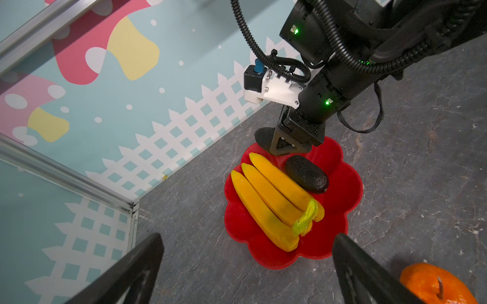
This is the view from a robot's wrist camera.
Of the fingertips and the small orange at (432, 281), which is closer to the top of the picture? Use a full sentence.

The fingertips are closer to the top edge than the small orange at (432, 281).

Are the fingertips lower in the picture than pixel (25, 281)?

No.

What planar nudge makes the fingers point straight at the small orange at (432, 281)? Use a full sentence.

Aligning the claw with the small orange at (432, 281) in the end effector's frame takes 201 millimeters to the right and 115 millimeters down.

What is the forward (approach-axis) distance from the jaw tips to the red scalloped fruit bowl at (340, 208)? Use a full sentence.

The forward offset of the red scalloped fruit bowl at (340, 208) from the gripper's fingertips along the tool axis is 135 millimeters.

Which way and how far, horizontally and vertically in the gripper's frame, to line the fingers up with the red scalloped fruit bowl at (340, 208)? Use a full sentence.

The alignment correction needed for the red scalloped fruit bowl at (340, 208) in the tool frame is 150 millimeters to the right and 112 millimeters down.

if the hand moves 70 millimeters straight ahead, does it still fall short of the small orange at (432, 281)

no

